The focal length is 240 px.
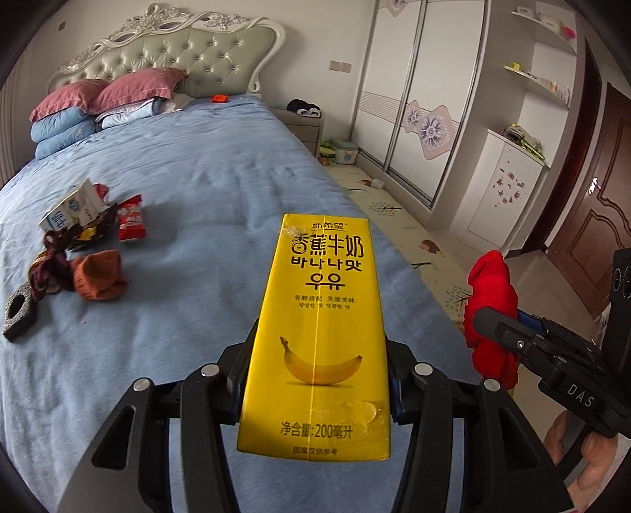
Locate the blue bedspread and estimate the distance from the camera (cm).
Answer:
[204,197], 32.4 cm

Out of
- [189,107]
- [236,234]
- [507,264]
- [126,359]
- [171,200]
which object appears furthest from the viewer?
[507,264]

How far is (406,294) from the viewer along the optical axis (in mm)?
236

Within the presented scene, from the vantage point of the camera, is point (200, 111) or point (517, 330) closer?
point (517, 330)

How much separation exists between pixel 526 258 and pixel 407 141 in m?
1.37

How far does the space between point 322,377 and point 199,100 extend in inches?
75.50

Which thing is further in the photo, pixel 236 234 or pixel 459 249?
pixel 459 249

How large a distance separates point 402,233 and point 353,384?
4.361 feet

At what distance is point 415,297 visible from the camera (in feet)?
0.77

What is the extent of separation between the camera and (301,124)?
156.1cm

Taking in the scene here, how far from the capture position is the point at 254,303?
201 mm

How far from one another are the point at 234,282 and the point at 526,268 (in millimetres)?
2012

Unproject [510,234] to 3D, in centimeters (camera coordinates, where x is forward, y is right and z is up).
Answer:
(119.3, 124.4, 19.2)

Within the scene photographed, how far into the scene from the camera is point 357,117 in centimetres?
191.2

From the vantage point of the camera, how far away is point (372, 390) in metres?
0.07

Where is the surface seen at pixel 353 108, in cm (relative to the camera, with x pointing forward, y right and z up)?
(190.0, 34.2, 143.8)

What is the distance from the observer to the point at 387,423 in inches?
2.45

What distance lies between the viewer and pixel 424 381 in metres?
0.07
